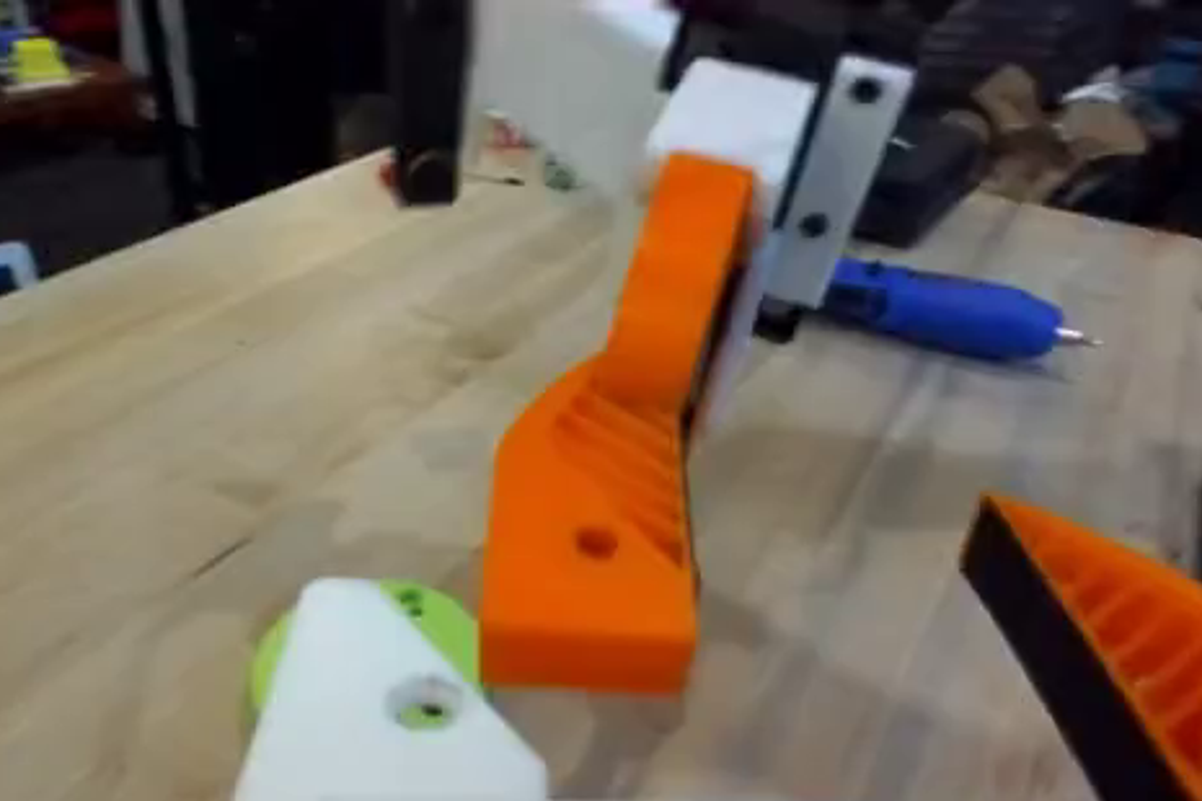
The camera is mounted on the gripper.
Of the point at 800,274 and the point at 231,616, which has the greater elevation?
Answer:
The point at 800,274
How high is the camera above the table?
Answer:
28.9 cm
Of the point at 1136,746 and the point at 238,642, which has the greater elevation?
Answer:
The point at 1136,746
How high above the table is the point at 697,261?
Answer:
21.8 cm
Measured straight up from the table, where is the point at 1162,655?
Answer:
21.8 cm
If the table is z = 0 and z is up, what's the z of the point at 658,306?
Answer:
21.3 cm
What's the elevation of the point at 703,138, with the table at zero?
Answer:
22.9 cm
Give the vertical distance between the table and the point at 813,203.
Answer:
19.9 cm
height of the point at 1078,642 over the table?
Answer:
21.4 cm
